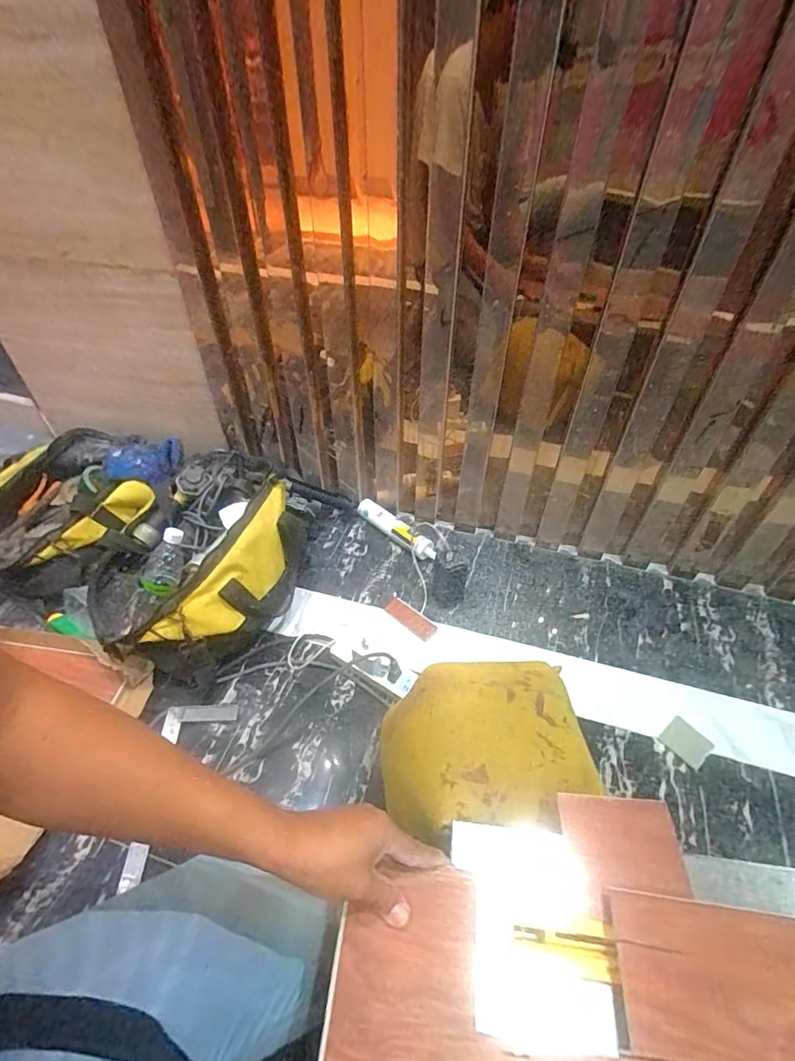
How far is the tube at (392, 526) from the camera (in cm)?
111.6
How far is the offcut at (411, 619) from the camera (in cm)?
98.4
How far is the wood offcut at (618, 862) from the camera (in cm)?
46.7
